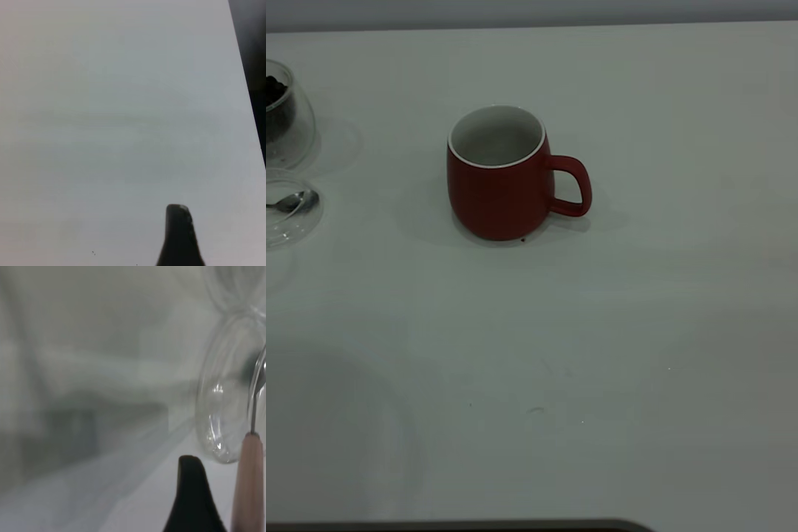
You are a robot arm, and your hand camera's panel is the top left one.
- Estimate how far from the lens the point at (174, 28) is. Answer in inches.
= 25.7
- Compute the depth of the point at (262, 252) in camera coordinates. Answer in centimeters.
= 45.7
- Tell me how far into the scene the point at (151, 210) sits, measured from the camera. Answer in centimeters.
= 47.6
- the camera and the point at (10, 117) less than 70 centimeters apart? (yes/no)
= yes
